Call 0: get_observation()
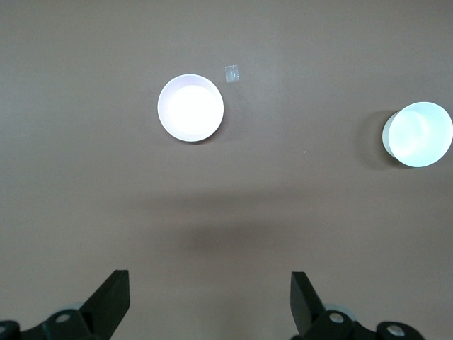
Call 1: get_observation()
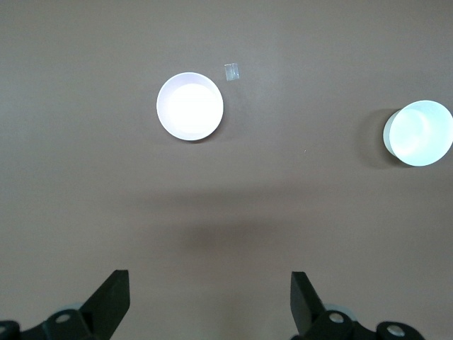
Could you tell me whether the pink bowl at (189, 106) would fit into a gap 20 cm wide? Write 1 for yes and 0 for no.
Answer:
1
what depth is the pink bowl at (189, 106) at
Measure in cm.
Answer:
around 52.3 cm
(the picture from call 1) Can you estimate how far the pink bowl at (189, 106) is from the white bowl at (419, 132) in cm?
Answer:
around 44.7 cm
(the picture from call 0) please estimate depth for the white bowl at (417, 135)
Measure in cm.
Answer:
around 53.3 cm
